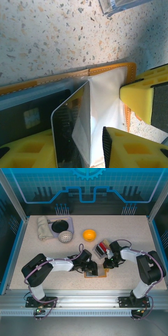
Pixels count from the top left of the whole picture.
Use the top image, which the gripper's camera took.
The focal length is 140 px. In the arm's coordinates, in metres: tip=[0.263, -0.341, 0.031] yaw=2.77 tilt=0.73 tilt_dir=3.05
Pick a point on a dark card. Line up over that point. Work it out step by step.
Dark card: pixel (64, 134)
Going straight down, the gripper lands at: (78, 129)
Gap right in the picture ≈ -0.016 m
Gap up in the picture ≈ 0.007 m, ignoring height (the point only appears below the landing spot because of the viewpoint)
Picture right, in the arm's axes = (cos(yaw), sin(yaw)) = (cos(2.77), sin(2.77)) = (-0.932, 0.363)
Picture up, in the arm's axes = (-sin(yaw), cos(yaw)) = (-0.363, -0.932)
Move = gap right × picture right + gap up × picture up = -0.016 × (-0.932, 0.363) + 0.007 × (-0.363, -0.932) = (0.012, -0.012) m
Target = tip + move = (0.263, -0.341) + (0.012, -0.012) = (0.275, -0.353) m
Length of the move = √(0.012² + (-0.012)²) = 0.017 m
Lined up before moving (within 0.02 m)? 0.017 < 0.02, so yes
